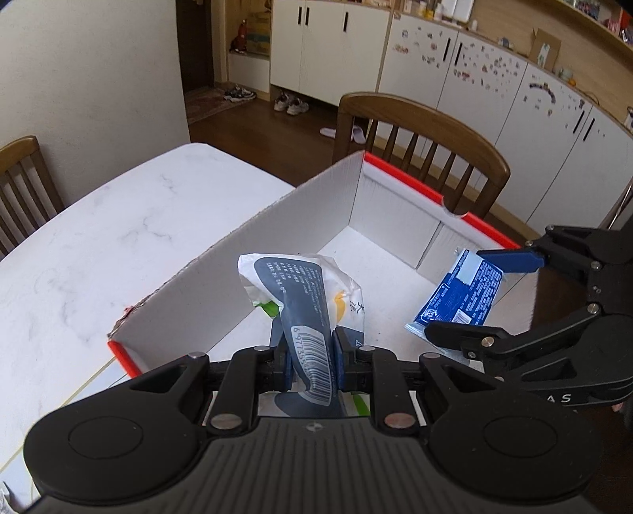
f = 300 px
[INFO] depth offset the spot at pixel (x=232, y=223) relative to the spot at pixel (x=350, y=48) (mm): -1184
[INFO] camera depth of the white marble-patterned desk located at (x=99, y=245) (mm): 314
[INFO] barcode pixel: (x=312, y=363)
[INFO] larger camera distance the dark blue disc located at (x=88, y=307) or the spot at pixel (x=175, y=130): not in frame
